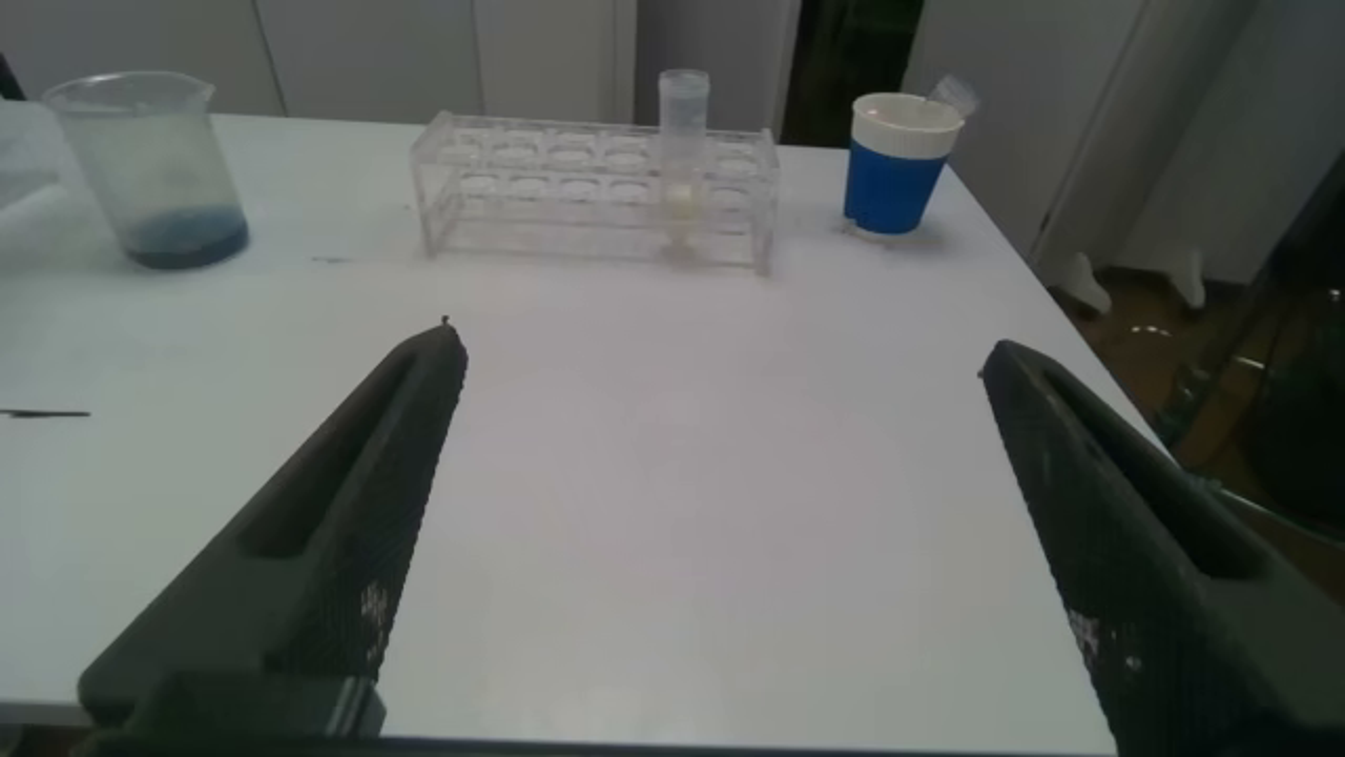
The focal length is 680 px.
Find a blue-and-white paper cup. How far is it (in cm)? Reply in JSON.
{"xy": [904, 129], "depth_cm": 45.7}
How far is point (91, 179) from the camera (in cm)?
40.6
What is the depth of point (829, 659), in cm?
26.4
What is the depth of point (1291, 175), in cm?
163.4
